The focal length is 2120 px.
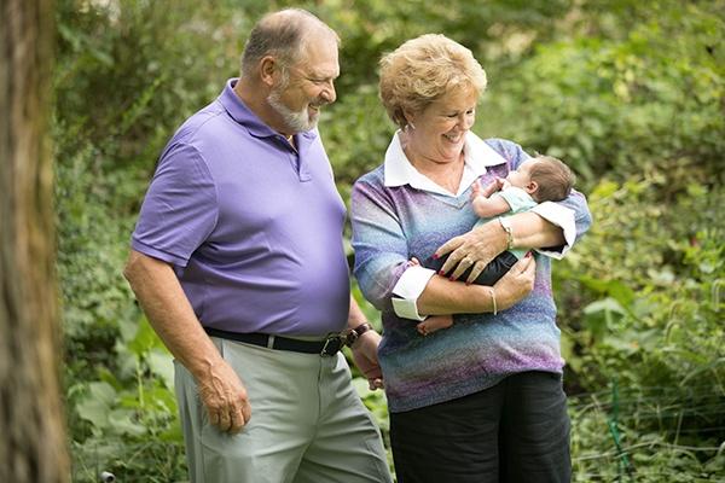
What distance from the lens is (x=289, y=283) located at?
5.32 m

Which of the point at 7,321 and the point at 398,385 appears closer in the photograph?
the point at 7,321

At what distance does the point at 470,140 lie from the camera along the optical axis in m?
5.56

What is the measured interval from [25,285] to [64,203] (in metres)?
7.06

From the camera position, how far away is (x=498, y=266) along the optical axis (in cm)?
525

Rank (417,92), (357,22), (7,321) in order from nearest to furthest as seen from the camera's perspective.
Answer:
(7,321) → (417,92) → (357,22)

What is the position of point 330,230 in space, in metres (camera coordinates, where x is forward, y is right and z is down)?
(5.58, -0.08, -0.03)

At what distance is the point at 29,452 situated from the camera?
290 cm

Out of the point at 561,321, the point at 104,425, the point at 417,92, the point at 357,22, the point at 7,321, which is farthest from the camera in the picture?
the point at 357,22

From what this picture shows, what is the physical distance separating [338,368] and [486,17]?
13414mm

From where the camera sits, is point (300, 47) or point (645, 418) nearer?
point (300, 47)

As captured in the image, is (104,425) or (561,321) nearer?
(104,425)

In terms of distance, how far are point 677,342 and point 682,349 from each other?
1.36 feet

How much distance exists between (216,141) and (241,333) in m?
0.51

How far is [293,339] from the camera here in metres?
5.49

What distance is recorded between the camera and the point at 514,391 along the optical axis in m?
5.39

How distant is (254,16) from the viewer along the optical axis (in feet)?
53.9

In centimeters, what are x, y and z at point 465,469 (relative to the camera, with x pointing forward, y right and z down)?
(538, 26, 58)

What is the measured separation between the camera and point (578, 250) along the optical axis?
10722mm

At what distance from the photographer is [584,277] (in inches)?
397

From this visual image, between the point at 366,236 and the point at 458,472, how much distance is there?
0.65 m

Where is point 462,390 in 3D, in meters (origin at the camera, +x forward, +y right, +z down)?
(5.35, 0.25, 0.38)

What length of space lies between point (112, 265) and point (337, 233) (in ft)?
15.0
